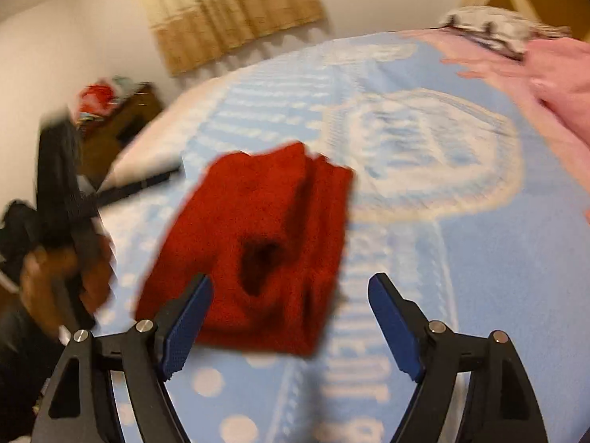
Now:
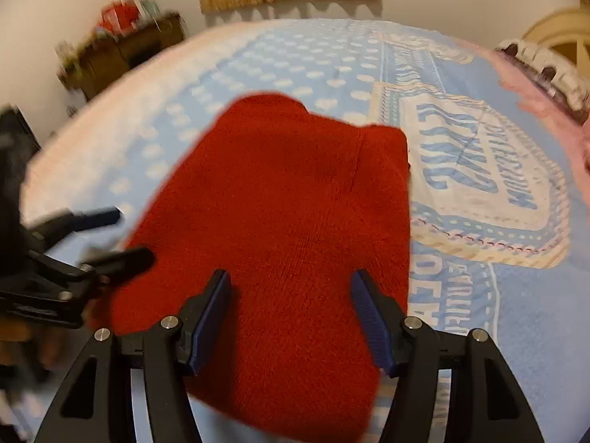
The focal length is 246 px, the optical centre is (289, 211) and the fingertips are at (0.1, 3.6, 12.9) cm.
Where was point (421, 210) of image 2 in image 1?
[367, 198]
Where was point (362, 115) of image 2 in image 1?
[315, 142]
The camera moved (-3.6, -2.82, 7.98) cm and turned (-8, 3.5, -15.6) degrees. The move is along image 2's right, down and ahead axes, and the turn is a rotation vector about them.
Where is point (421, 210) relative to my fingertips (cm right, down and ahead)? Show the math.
Same point in image 1: (367, 198)
Lens distortion: too large to triangulate
Estimated depth ≈ 19.1 cm
Right of the camera ≈ 11.4 cm
Down from the camera ≈ -0.1 cm
From the fingertips = (right, down, depth) - fingertips = (11.4, -0.1, 19.1) - (0.1, 3.6, 12.9) = (11.3, -3.7, 6.2) cm
Between the fingers? no
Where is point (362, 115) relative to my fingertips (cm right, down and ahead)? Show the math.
Same point in image 1: (315, 142)
Lens distortion: too large to triangulate
Estimated depth ≈ 28.6 cm
Right of the camera ≈ 9.3 cm
Down from the camera ≈ -12.2 cm
From the fingertips = (right, down, depth) - fingertips = (9.3, -12.2, 28.6) - (0.1, 3.6, 12.9) = (9.2, -15.8, 15.7) cm
Between the fingers? no
